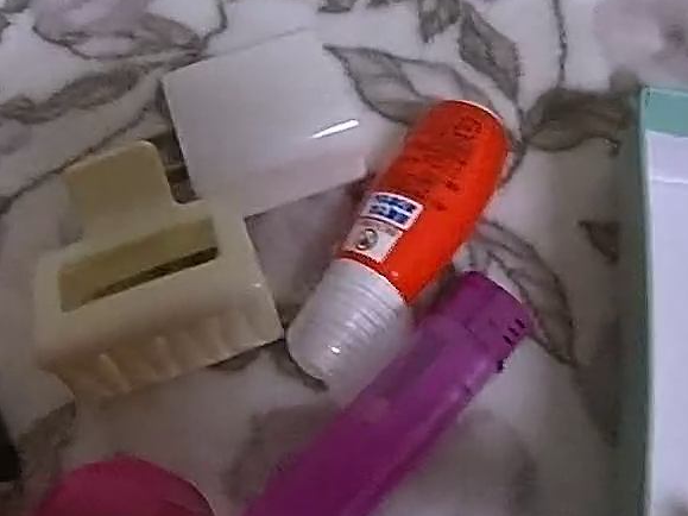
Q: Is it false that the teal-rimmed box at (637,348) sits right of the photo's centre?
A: No.
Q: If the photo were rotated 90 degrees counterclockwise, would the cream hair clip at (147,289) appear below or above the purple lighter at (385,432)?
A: Below.
